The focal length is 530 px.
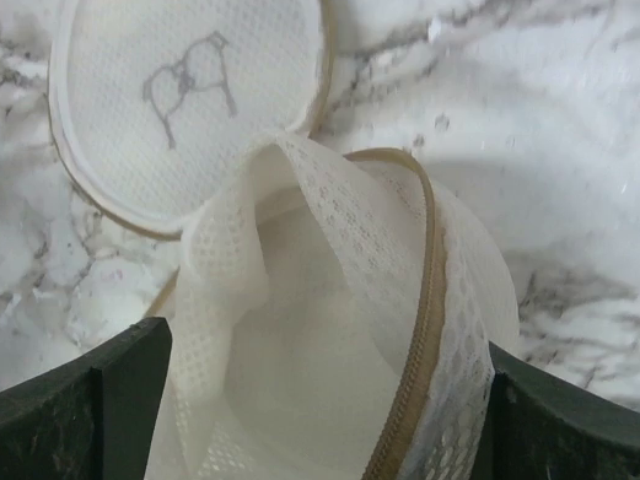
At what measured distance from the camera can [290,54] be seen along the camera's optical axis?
0.242m

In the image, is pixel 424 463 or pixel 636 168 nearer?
pixel 424 463

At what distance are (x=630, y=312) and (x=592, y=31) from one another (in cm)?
10.8

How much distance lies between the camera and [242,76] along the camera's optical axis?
0.253 meters

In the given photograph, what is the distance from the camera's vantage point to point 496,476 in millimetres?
97

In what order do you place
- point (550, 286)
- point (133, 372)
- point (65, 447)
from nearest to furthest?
point (65, 447)
point (133, 372)
point (550, 286)

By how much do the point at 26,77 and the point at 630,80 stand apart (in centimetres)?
30.3

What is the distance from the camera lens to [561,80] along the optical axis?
203 millimetres

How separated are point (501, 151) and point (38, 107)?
9.96 inches

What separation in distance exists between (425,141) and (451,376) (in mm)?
146

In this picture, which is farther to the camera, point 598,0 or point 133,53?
point 133,53

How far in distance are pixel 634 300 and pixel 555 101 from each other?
0.083 m

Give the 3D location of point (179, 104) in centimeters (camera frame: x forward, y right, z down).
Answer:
(26.9, -7.0, -6.7)

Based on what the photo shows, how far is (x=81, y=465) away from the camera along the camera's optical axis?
0.093 meters

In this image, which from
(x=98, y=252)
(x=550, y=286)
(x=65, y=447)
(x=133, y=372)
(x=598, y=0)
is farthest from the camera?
(x=98, y=252)

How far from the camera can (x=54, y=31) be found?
0.954ft

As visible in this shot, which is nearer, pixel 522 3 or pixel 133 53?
pixel 522 3

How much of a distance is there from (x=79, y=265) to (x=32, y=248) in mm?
38

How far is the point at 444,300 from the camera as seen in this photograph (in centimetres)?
10.1

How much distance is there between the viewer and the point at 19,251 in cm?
33.1

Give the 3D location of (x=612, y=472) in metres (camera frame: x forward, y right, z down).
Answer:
(0.059, 0.033, 0.027)

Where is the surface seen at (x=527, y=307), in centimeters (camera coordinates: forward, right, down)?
(22.1, 8.7, 2.8)

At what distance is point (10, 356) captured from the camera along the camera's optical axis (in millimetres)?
352
